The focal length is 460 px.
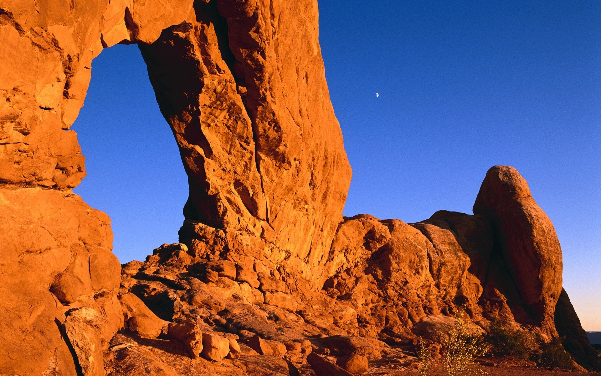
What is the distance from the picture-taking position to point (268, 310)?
1449 centimetres

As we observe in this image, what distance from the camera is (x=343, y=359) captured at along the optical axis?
1091cm

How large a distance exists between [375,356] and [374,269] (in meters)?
9.76

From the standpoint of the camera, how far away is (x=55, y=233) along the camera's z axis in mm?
6898

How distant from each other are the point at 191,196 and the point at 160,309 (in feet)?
17.2

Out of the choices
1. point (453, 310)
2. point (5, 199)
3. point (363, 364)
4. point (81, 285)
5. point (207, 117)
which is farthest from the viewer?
point (453, 310)

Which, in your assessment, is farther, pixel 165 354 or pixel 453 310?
pixel 453 310

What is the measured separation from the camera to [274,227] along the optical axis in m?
17.5

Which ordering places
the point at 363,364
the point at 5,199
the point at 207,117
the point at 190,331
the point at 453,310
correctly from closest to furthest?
1. the point at 5,199
2. the point at 190,331
3. the point at 363,364
4. the point at 207,117
5. the point at 453,310

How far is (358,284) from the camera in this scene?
21.6 metres

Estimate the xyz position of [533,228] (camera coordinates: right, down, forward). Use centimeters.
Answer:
(1244, 218, 2458)

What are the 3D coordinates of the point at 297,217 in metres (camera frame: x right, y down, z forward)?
(-0.12, 1.22, 18.94)

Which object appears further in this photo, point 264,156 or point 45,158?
point 264,156

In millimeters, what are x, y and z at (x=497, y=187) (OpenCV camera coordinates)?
(11581, -46, 27141)

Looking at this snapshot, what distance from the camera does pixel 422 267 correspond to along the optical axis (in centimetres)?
2395

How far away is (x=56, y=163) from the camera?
725 cm

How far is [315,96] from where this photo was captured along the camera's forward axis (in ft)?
63.3

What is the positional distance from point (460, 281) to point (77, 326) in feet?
73.3

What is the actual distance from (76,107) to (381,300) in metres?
17.4

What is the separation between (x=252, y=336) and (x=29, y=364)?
6.18 m

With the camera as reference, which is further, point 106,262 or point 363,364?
point 363,364

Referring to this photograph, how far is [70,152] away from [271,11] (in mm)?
9136

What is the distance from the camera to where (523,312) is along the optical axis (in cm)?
2486
